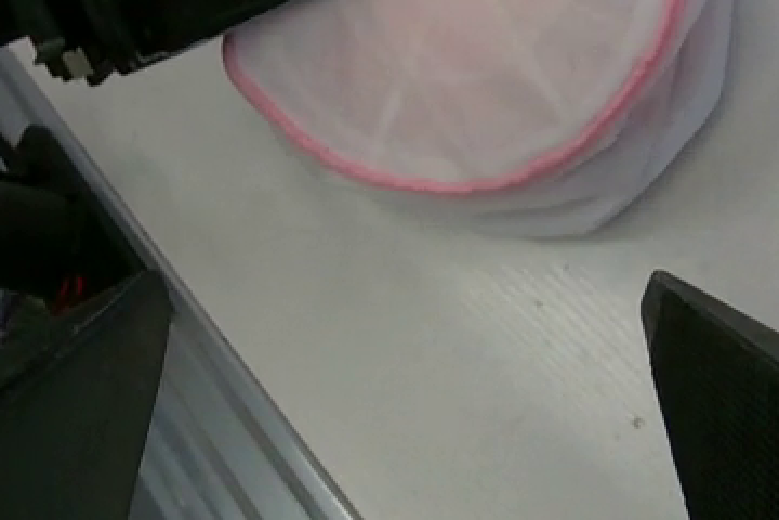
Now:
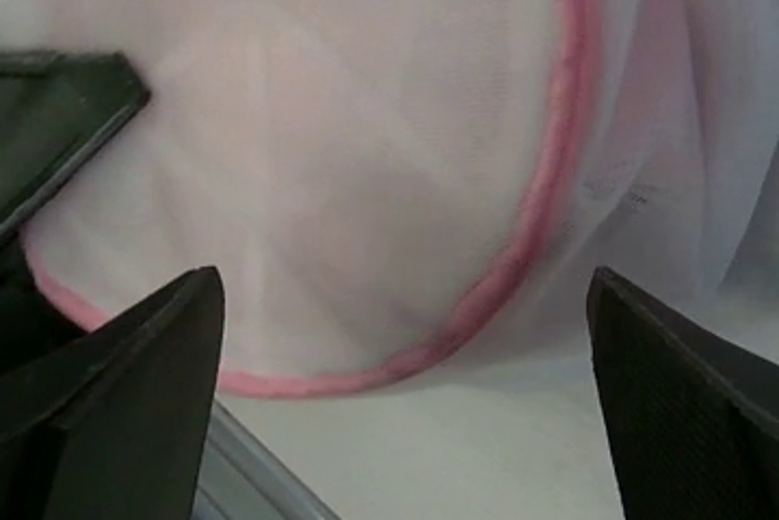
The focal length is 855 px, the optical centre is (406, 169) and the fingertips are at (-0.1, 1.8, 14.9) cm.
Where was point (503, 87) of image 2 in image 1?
[606, 61]
